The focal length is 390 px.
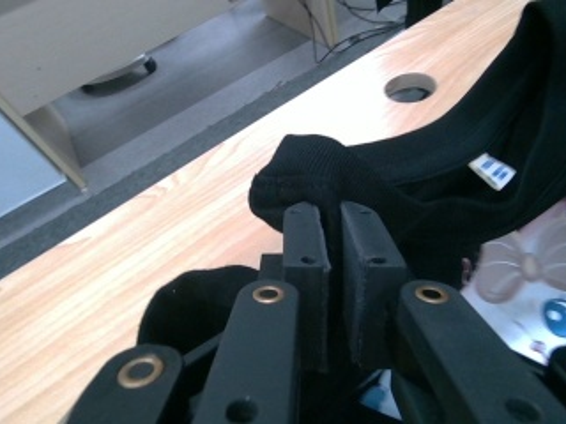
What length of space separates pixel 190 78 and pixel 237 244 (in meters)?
1.598

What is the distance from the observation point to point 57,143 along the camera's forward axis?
4.613 feet

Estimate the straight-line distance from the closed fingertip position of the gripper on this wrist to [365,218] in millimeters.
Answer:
22

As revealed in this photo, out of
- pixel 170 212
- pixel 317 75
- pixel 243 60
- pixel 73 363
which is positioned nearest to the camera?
pixel 73 363

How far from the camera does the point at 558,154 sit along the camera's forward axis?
121 millimetres

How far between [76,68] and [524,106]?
4.509 ft

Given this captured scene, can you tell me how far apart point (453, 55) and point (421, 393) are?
41.2 cm

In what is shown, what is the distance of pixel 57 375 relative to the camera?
0.273 meters

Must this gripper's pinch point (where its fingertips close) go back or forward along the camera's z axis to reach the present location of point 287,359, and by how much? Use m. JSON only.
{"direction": "back", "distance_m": 0.058}

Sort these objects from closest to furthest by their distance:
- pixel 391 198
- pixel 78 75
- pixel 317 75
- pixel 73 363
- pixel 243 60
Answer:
pixel 391 198 < pixel 73 363 < pixel 78 75 < pixel 317 75 < pixel 243 60

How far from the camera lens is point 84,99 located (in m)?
1.857

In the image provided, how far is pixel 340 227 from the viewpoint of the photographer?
0.098 metres

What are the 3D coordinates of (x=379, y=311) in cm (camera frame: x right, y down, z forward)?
(2.0, 2.0, 7.8)

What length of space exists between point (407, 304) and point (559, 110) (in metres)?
0.103

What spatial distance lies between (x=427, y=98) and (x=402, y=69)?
56mm

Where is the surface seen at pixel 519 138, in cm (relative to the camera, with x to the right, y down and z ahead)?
(8.1, -2.5, 13.0)

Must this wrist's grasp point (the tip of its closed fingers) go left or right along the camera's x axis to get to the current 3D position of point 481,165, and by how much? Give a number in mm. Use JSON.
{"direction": "right", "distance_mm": 51}

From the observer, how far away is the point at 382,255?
0.258ft

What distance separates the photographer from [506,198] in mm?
117

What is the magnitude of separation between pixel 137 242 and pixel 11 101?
3.778ft

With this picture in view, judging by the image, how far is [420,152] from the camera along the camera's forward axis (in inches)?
4.56

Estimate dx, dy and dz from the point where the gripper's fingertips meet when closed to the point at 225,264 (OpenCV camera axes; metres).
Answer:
(-0.056, 0.033, 0.185)

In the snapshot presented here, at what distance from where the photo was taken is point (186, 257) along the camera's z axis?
0.312m

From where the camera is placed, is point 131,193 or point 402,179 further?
point 131,193

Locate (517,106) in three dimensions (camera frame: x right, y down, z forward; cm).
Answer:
(8.1, -3.6, 13.0)

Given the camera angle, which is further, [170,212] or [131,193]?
[131,193]

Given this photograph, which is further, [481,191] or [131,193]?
[131,193]
